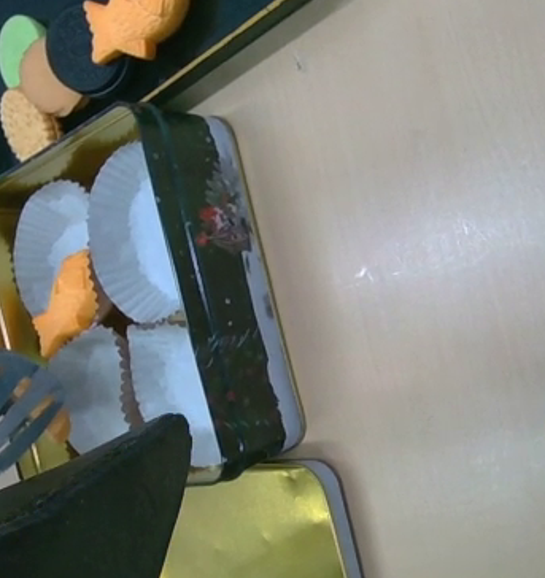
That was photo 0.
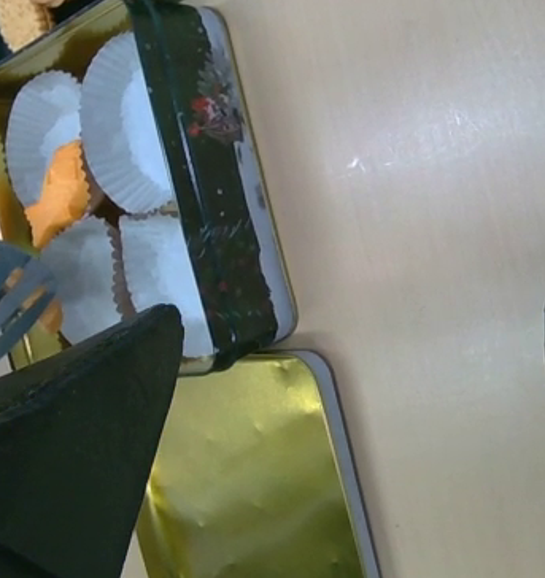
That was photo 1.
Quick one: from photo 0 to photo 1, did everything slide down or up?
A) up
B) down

A)

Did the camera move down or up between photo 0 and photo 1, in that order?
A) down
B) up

A)

